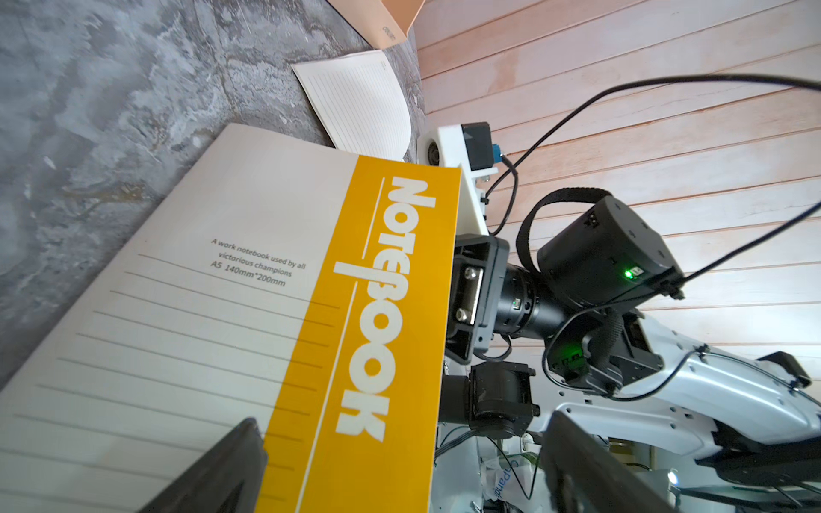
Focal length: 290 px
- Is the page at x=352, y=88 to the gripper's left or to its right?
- Left.
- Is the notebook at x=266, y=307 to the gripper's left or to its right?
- Left.
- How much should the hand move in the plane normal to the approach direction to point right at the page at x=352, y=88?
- Left: 2.0 inches, up: 4.1 inches.
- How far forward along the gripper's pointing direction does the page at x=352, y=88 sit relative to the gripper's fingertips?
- 10.8 inches.
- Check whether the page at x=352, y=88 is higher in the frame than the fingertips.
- Yes.
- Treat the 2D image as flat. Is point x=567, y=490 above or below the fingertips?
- Below.
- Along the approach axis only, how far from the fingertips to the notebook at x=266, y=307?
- 1.5 inches.
